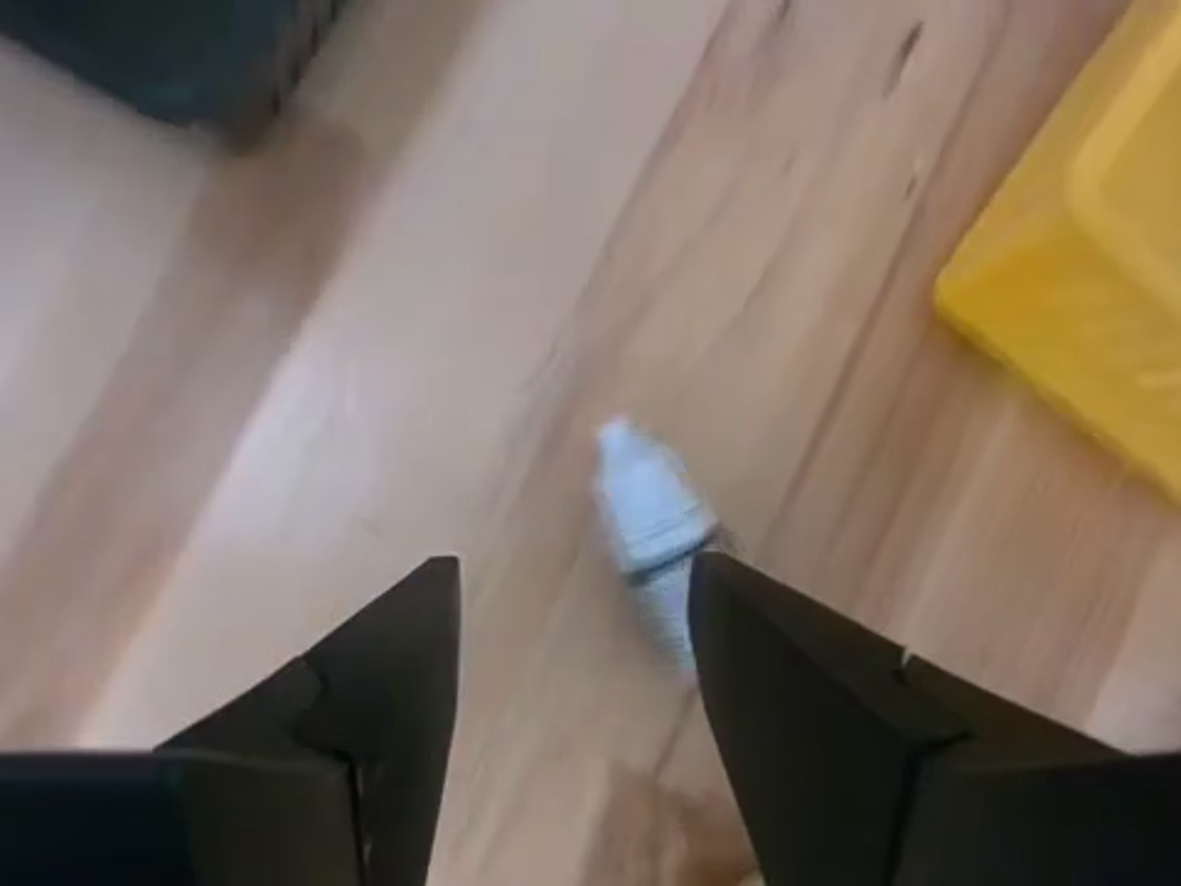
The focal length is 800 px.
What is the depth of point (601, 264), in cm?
15.7
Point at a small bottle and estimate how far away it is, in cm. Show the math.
Pixel: (663, 527)
Edge pixels: (619, 563), (714, 515)
Span in pixels = sqrt((714 - 619)**2 + (563 - 515)**2) = 106 px
Real span ~ 2.0 cm
Depth = focal length * real span / span in pixels = 800 * 2.0 / 106 = 15.1 cm
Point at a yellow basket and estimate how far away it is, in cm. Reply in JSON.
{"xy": [1115, 281], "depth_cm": 11.3}
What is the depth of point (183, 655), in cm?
14.5
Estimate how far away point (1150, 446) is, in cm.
14.9
